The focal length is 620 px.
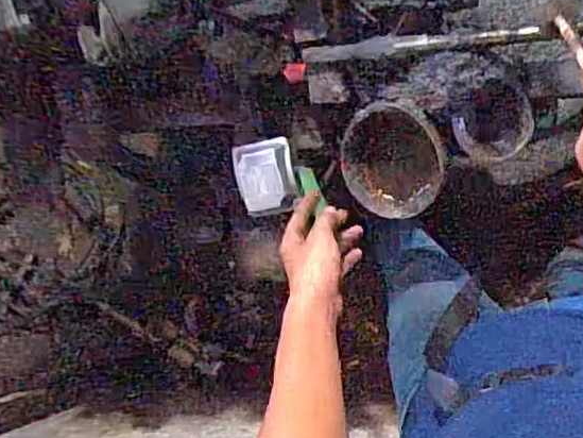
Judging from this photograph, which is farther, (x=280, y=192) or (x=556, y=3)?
(x=280, y=192)

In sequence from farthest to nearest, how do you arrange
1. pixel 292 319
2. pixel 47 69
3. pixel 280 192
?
pixel 47 69 → pixel 280 192 → pixel 292 319

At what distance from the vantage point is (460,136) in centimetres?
65.9

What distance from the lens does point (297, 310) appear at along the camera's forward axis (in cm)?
55.3

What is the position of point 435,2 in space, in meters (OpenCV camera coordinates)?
(0.144, -0.212, 0.615)

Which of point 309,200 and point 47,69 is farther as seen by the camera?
point 47,69

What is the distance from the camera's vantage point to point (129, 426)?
1396mm

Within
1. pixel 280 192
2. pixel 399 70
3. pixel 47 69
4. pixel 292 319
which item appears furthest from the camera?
pixel 47 69

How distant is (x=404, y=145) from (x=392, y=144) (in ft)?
0.043

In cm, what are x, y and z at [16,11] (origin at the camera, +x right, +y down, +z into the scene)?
(-25.7, -19.9, 70.2)

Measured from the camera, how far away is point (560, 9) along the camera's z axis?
1.887ft

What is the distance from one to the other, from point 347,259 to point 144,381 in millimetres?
915

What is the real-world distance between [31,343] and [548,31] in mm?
1321

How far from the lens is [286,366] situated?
515 millimetres

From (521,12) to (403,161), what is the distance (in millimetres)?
197

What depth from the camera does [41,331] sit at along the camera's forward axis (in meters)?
1.538

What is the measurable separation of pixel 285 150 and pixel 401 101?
0.163m

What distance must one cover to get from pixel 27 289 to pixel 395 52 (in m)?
1.199

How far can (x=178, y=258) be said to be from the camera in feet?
4.958

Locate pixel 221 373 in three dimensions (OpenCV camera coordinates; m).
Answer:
(-0.149, 0.352, 1.455)

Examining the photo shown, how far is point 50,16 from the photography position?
0.736 m

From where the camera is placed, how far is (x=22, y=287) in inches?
62.19

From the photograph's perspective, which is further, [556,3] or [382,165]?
[382,165]
